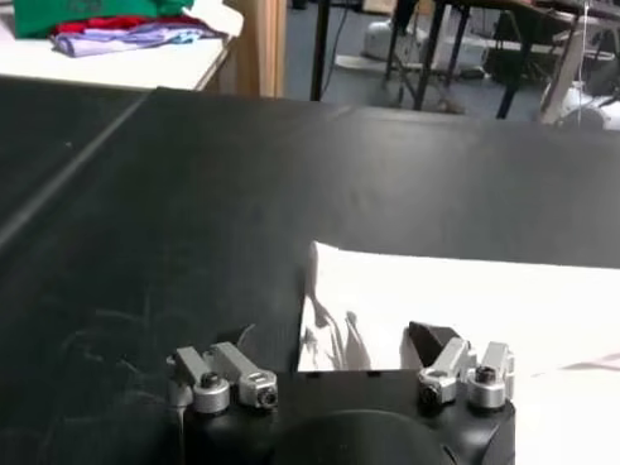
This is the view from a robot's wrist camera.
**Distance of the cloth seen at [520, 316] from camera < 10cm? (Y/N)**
N.

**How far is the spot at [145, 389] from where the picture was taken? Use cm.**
21.1cm, roughly.

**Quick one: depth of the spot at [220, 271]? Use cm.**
Its depth is about 28.1cm.

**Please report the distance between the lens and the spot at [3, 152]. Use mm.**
That's 381mm.

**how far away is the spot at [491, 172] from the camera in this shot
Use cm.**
I'd say 42.1cm.

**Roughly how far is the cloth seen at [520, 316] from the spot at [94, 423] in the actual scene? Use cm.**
roughly 25.6cm

